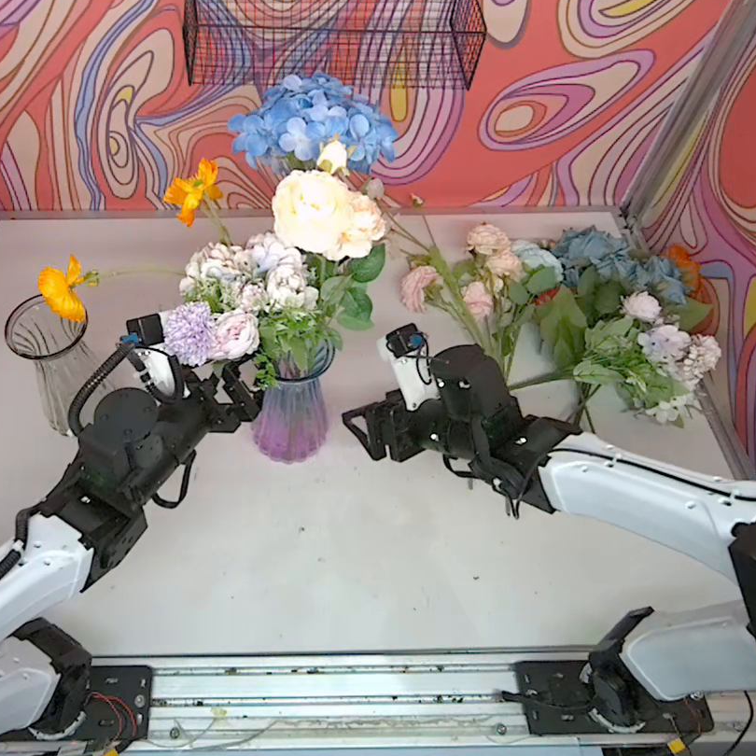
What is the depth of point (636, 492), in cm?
54.3
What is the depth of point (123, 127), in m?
1.143
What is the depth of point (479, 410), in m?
0.681
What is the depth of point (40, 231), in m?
1.264
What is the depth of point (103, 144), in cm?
117.2
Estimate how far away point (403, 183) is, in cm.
124.5
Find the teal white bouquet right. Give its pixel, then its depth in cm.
(617, 317), 98.0 cm
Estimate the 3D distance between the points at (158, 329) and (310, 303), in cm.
15.9
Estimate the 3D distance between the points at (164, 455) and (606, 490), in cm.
39.6
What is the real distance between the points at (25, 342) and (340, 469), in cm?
44.3
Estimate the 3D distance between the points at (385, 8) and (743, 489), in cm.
77.4
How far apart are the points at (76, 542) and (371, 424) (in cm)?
35.1
